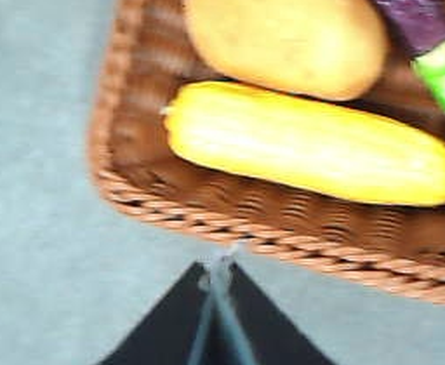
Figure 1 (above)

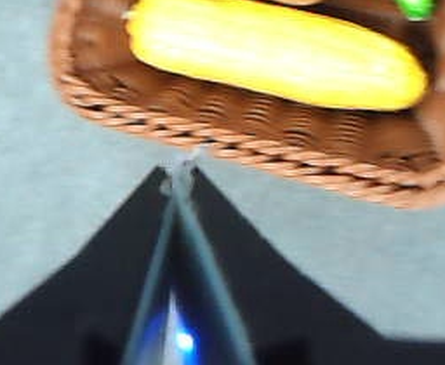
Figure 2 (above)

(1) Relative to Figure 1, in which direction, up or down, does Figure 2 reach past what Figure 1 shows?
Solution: down
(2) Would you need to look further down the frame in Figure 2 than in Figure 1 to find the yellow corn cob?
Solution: no
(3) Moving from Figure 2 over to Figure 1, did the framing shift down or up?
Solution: up
